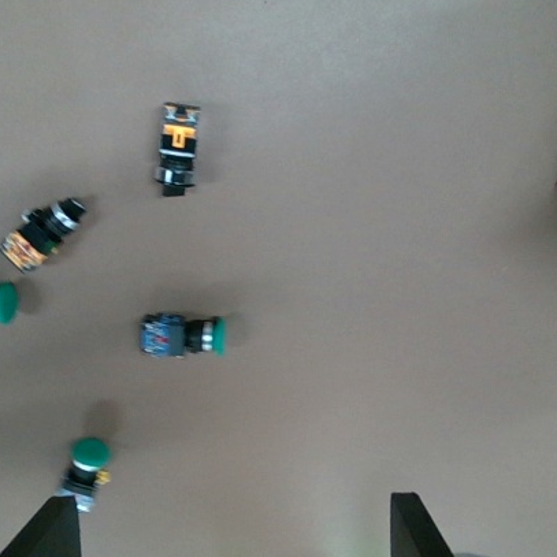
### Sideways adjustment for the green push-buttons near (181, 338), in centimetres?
Should be 7.0 cm left.

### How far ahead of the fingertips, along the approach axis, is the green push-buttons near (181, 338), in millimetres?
The green push-buttons near (181, 338) is 341 mm ahead.

